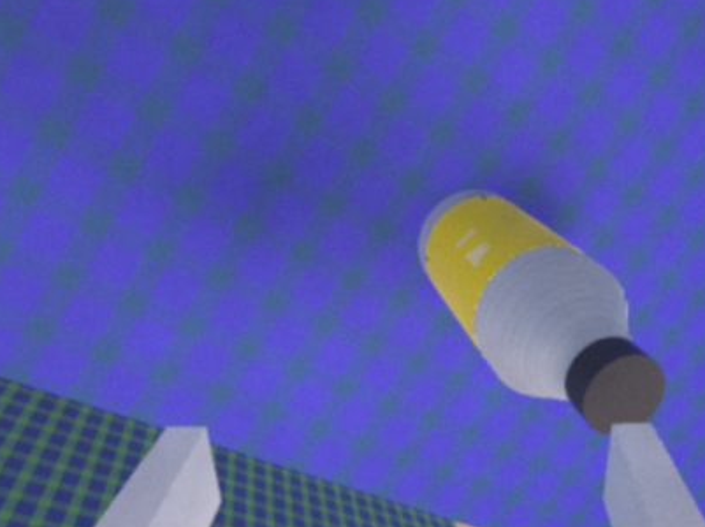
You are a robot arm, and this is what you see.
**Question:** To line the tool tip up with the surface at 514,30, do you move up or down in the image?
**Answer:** up

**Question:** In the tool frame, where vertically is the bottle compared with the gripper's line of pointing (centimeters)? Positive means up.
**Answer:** +0.2

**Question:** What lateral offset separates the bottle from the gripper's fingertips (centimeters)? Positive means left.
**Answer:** -4.2

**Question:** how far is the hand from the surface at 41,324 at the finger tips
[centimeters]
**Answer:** 23.1

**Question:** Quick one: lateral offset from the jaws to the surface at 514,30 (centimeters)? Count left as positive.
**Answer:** -4.2

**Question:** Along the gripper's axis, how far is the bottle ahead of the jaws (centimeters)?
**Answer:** 7.7

